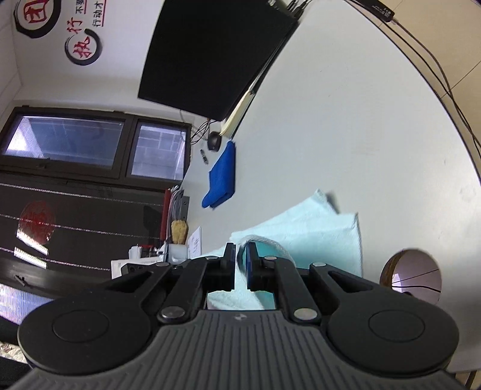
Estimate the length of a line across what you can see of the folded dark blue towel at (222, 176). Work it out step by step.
True span ~ 17.8 cm
Edges: (215, 207), (231, 140)
Span in pixels = sqrt((231 - 215)**2 + (207 - 140)**2) = 69 px
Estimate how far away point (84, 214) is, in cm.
132.4
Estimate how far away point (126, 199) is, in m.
1.511
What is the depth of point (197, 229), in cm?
79.2
